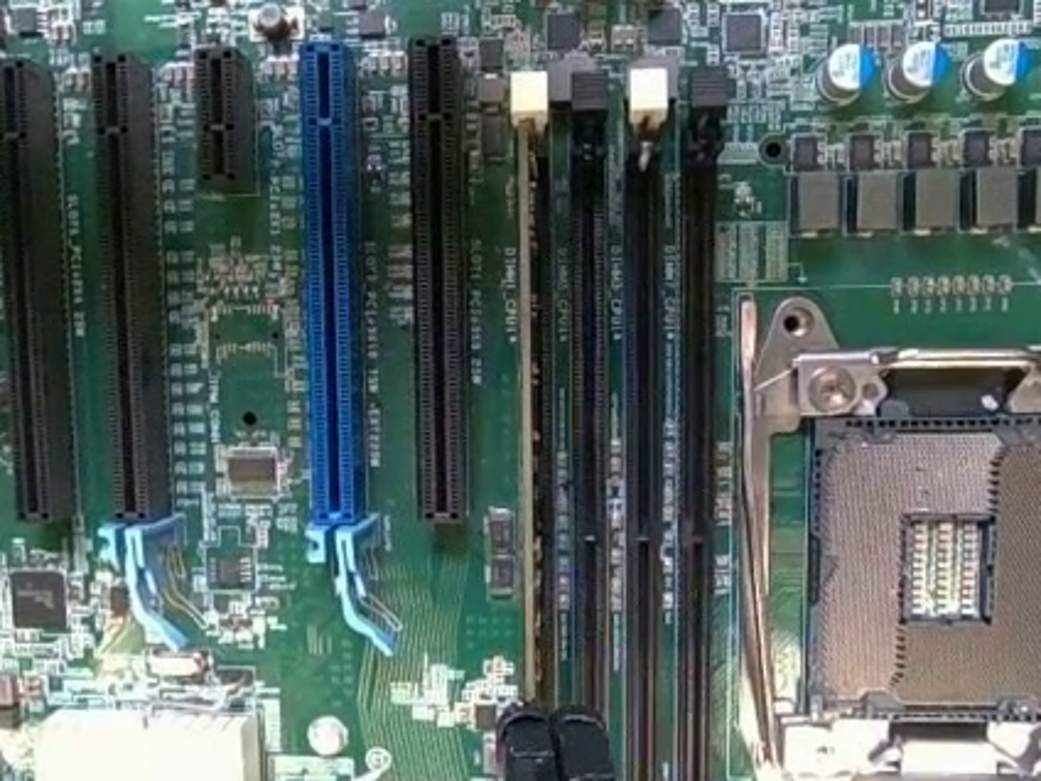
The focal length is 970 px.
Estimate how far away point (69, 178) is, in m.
0.192
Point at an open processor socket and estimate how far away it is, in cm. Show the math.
Pixel: (946, 571)
Edge pixels: (950, 349), (957, 777)
Apparent size = sqrt((957 - 950)^2 + (777 - 349)^2) = 428 px
True size ≈ 8.1 cm
Distance = focal length * true size / apparent size = 970 * 8.1 / 428 = 18.4 cm
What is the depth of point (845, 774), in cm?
18.5
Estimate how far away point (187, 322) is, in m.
0.194
